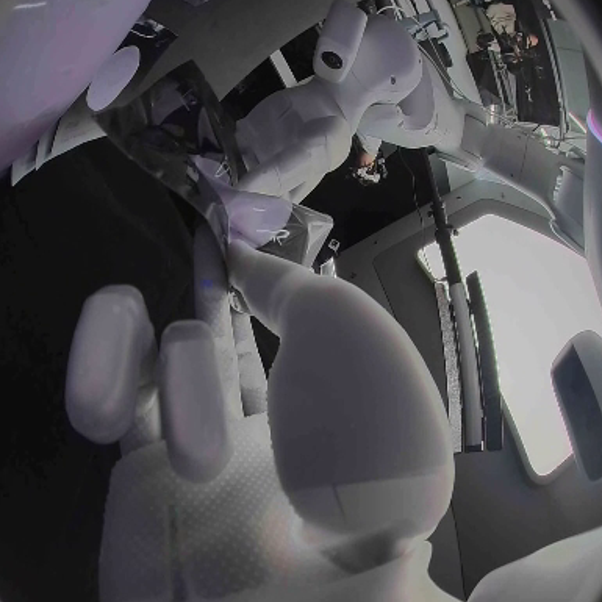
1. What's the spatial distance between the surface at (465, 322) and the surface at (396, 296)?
approx. 156.1 cm
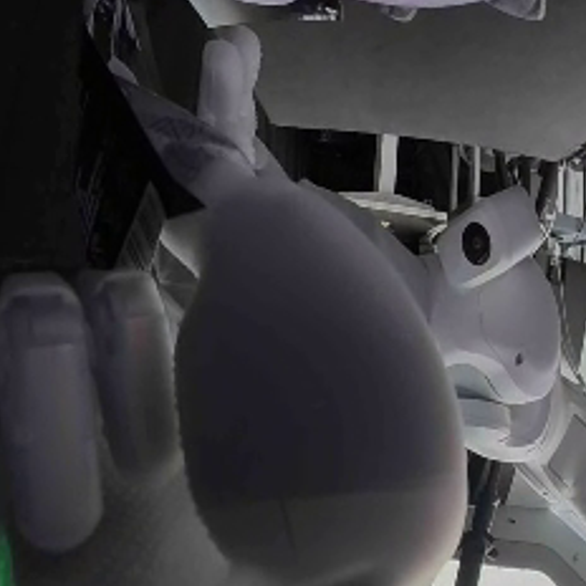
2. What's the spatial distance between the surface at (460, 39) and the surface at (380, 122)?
approx. 26.2 cm
